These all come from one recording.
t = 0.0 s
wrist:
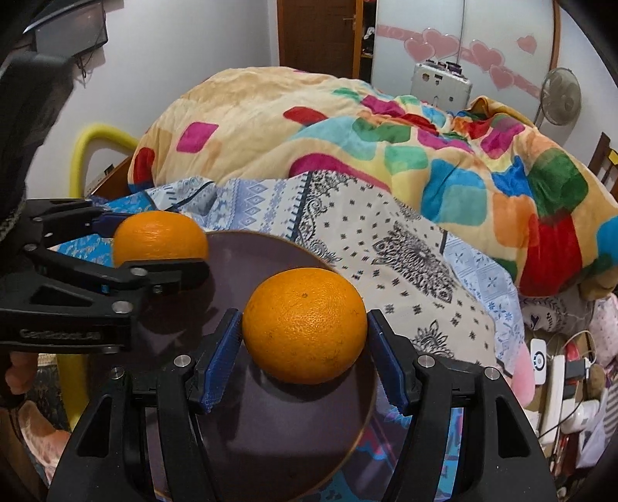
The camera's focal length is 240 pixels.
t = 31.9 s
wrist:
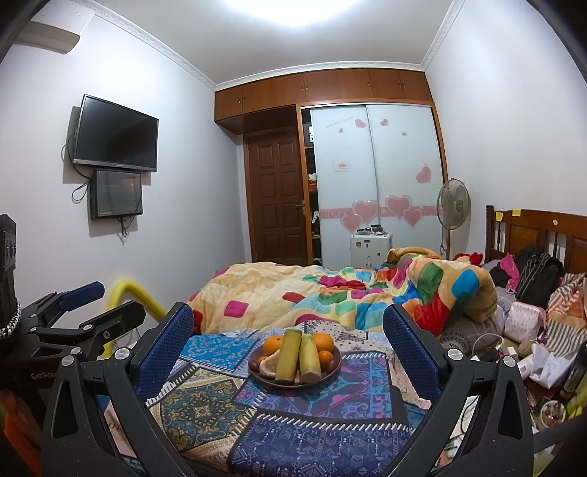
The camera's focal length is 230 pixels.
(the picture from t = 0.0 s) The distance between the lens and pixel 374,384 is 10.8 centimeters.
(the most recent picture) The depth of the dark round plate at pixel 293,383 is 35.8 centimeters.
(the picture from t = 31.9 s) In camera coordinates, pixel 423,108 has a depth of 178.7 centimeters.
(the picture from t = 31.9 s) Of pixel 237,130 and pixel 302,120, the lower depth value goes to pixel 302,120.
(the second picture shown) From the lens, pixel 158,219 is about 155.8 centimeters away.
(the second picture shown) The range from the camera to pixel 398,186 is 201.7 centimeters.
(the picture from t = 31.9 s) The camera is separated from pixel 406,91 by 178.6 centimeters.
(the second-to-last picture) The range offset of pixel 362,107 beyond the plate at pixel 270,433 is 43.8 centimeters.
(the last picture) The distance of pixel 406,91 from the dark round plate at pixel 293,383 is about 268.6 centimeters.
